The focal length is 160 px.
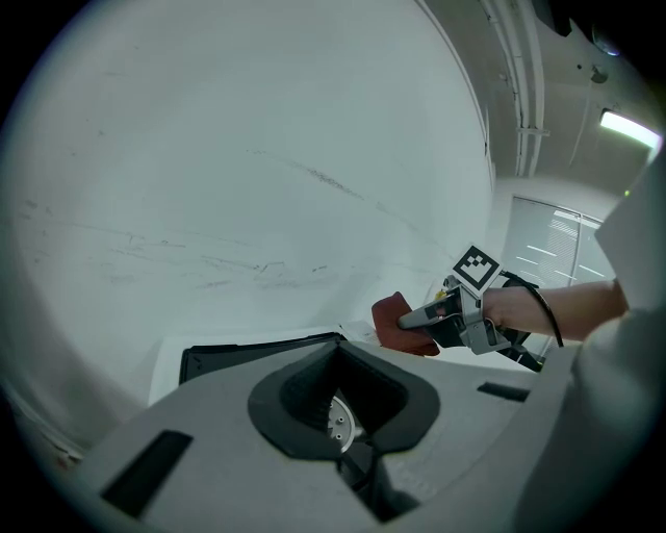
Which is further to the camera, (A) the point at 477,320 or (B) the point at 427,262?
(B) the point at 427,262

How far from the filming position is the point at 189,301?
152 millimetres

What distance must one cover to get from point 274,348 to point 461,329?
29.4 centimetres

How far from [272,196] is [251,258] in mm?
82

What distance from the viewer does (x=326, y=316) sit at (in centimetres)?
29.4

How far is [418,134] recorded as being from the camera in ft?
0.955

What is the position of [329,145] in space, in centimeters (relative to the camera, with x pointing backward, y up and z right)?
(-19.2, 17.3, -0.8)

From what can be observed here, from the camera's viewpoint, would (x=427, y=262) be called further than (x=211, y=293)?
Yes

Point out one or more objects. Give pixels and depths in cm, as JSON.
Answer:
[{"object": "cloth", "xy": [394, 315], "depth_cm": 27.3}]

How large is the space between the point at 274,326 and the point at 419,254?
1.428ft

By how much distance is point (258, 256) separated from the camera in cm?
19.0

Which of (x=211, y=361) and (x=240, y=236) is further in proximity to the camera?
(x=240, y=236)

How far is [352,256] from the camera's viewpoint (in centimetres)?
28.5

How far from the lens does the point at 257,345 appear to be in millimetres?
173

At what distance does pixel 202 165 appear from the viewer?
120 mm

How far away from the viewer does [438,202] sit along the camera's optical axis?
43.4cm

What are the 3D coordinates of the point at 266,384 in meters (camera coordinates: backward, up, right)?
(-0.052, -0.048, -0.028)

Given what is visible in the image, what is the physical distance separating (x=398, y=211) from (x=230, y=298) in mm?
350
